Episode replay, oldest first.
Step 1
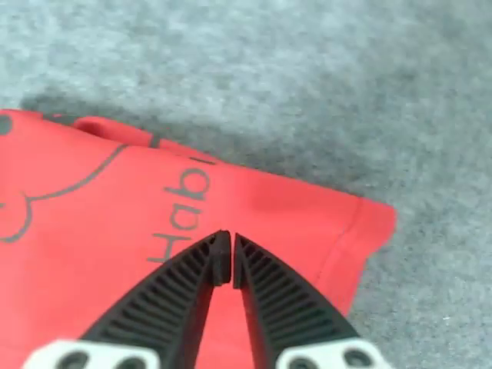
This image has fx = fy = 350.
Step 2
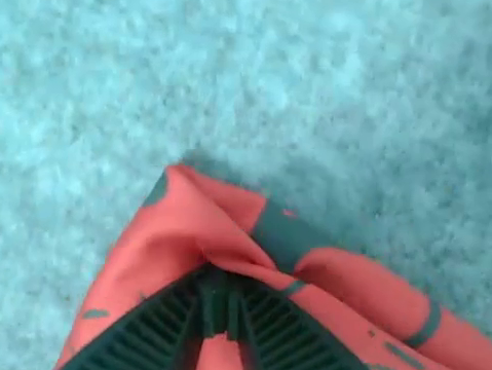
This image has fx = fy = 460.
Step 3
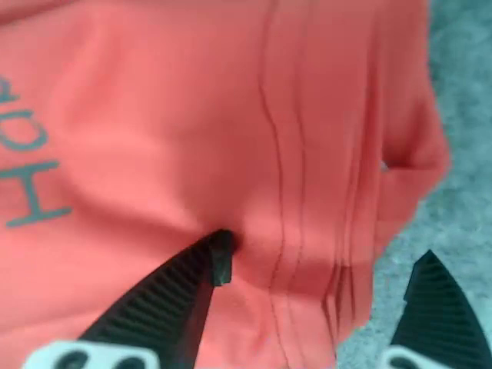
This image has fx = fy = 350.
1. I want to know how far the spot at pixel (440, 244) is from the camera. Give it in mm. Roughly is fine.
130 mm
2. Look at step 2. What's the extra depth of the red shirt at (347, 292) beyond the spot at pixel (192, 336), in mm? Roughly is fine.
34 mm
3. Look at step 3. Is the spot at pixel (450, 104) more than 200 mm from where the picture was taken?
no
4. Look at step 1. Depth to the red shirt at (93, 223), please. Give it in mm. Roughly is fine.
146 mm
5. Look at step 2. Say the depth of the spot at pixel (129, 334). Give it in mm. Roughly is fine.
97 mm
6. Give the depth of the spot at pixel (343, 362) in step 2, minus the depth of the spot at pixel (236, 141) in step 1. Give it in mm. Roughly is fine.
-71 mm
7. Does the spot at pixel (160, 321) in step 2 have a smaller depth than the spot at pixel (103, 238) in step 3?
yes
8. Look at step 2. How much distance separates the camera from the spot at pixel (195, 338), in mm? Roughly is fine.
114 mm
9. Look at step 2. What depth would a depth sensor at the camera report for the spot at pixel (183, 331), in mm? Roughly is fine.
104 mm
